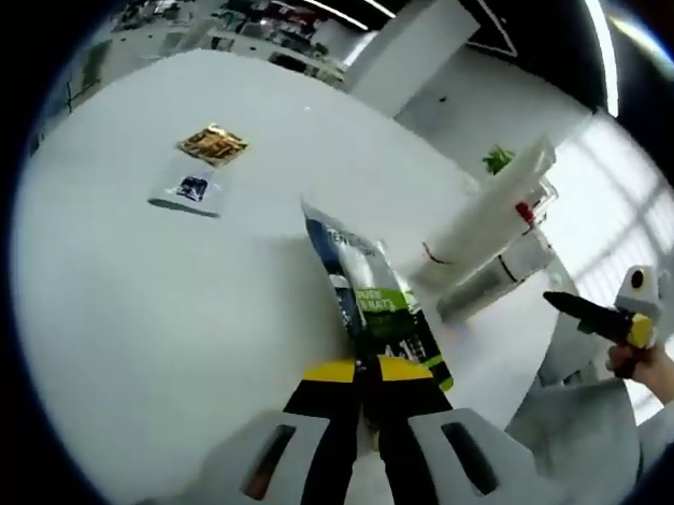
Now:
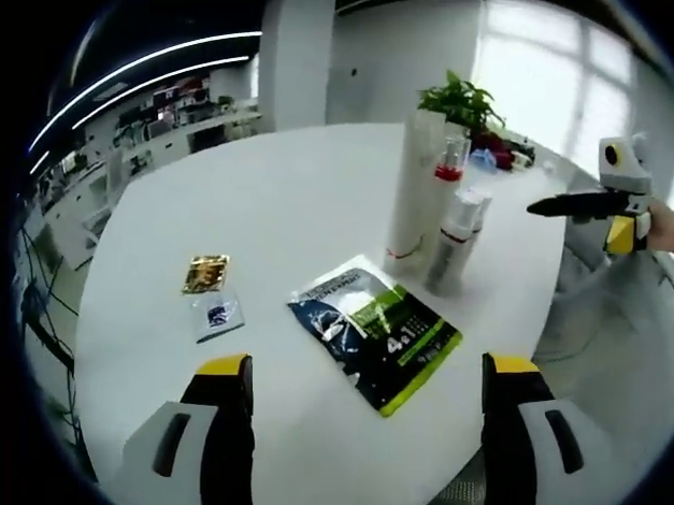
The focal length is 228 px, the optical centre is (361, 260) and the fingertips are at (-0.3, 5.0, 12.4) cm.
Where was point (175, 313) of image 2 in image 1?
[155, 161]
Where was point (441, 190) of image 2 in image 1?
[511, 223]
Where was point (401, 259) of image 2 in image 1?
[435, 264]
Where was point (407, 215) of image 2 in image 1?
[470, 225]
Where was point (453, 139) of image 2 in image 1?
[544, 187]
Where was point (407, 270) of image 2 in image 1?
[424, 281]
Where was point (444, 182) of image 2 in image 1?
[519, 217]
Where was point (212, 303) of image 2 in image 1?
[198, 172]
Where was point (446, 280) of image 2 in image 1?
[462, 313]
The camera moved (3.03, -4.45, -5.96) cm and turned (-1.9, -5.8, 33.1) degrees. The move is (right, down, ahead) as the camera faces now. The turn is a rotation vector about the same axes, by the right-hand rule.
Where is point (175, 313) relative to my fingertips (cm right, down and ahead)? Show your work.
Same point in image 1: (155, 161)
Lens distortion: too large to triangulate
Depth by eye ≈ 19.8 cm
Right of the camera ≈ -22.0 cm
Down from the camera ≈ 6.2 cm
Offset = (right, down, depth) − fingertips = (-22.0, 6.2, 19.8) − (-0.3, 5.0, 12.4) = (-21.7, 1.2, 7.4) cm
Would closing now pinch that exact spot? no
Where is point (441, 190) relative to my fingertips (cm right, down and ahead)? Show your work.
Same point in image 1: (511, 223)
Lens distortion: too large to triangulate
Depth by eye ≈ 22.5 cm
Right of the camera ≈ 8.5 cm
Down from the camera ≈ -7.5 cm
Offset = (right, down, depth) − fingertips = (8.5, -7.5, 22.5) − (-0.3, 5.0, 12.4) = (8.8, -12.5, 10.1) cm
Would closing now pinch that exact spot? no
